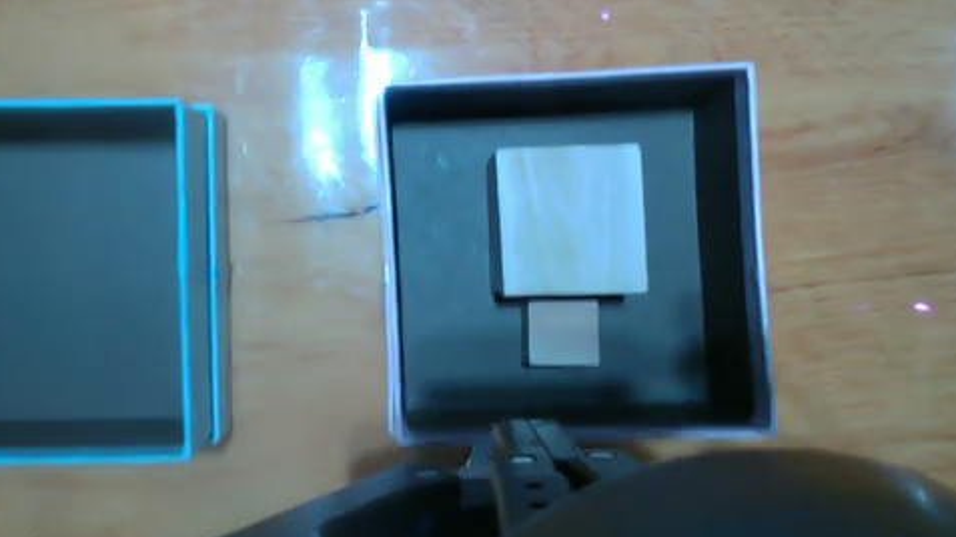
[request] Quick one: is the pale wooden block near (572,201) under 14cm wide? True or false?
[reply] True.
